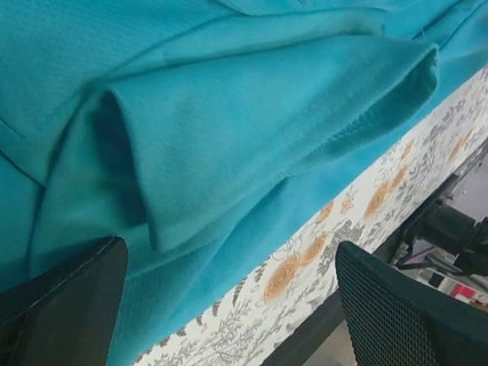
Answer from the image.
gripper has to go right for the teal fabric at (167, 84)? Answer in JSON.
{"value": false}
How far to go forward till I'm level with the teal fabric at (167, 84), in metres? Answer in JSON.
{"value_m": 0.019}
